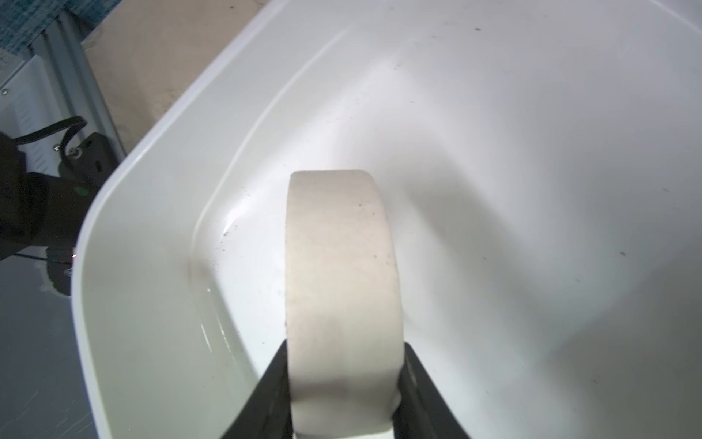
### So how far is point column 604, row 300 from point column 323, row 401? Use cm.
20.3 cm

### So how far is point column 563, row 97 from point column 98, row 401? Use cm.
37.0 cm

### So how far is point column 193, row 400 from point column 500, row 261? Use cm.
25.0 cm

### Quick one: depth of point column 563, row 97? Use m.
0.188 m

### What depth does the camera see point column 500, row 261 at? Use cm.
18.4 cm

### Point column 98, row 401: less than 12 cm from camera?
no

